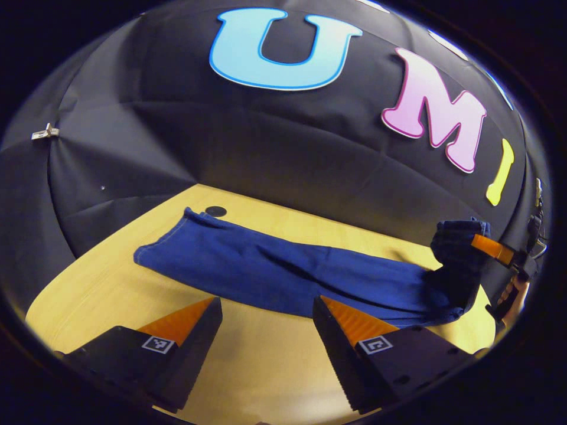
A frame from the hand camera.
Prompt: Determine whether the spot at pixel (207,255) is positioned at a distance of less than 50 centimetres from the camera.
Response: yep

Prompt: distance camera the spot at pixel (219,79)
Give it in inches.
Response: about 11.9 inches

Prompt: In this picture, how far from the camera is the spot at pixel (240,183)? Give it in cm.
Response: about 54.1 centimetres

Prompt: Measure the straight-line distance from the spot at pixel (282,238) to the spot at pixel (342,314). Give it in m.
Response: about 0.323 metres

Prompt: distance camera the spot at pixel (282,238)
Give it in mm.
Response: about 427 millimetres

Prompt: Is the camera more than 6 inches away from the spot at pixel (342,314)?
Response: nope

